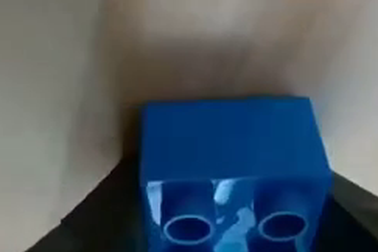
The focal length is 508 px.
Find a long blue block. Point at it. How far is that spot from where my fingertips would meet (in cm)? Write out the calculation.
Where the fingertips would meet: pixel (229, 182), depth ≈ 10.9 cm
Long blue block: pixel (229, 221), depth ≈ 9.2 cm
Forward = object depth - fingertip depth = 9.2 - 10.9 = -1.7 cm
Right of the fingertips ≈ -0.2 cm
Down from the fingertips ≈ 0.4 cm
Straight-line distance = √(forward² + right² + down²) = √((-1.7)² + (-0.2)² + 0.4²) = 1.8 cm
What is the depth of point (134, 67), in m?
0.09
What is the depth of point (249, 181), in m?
0.09
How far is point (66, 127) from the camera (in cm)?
10.2
